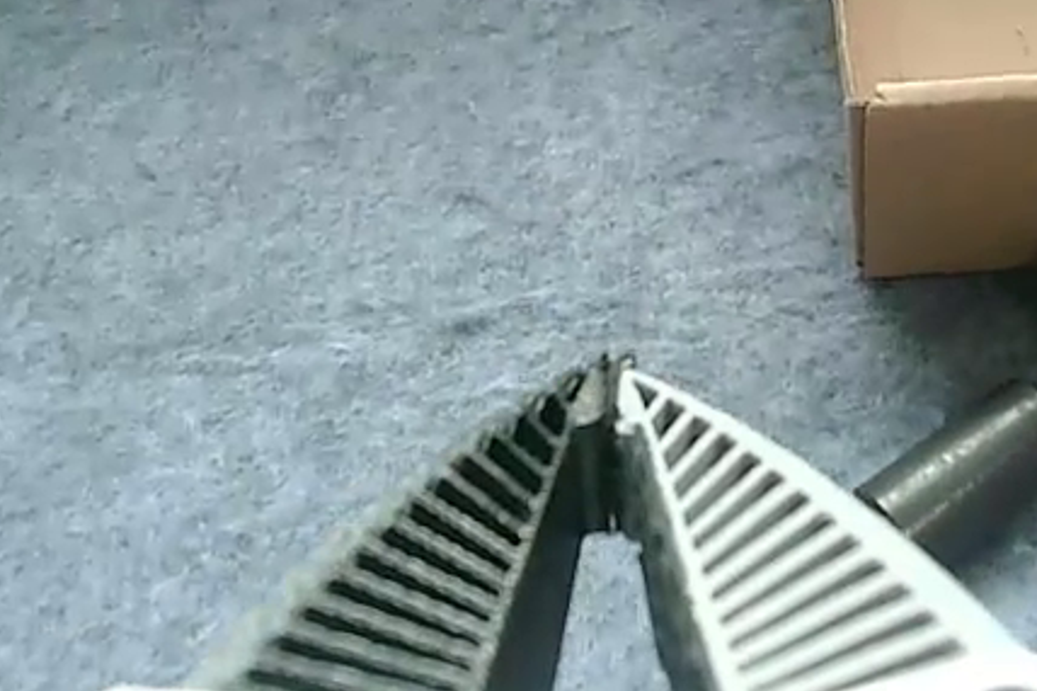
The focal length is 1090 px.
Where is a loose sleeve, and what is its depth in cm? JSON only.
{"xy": [965, 469], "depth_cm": 17.7}
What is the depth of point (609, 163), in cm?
24.7
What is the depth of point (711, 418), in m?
0.117
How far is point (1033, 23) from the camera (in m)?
0.248
